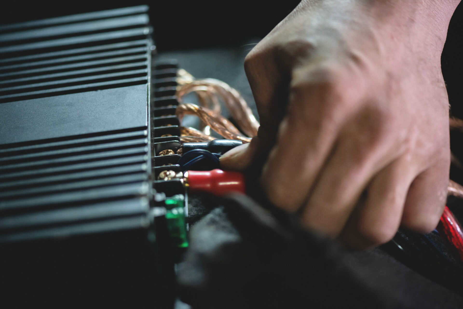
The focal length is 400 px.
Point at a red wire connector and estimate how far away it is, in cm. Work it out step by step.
Location: (214, 182)
Endpoints: (184, 180), (244, 183)
Span in the image = √((244 - 184)² + (183 - 180)²) = 60 px
Physical span ≈ 2.8 cm
Distance from the camera = focal length × physical span / span in the image = 400 × 2.8 / 60 = 18.7 cm
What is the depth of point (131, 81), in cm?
22.6
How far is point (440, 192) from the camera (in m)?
0.186
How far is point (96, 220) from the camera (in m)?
0.149
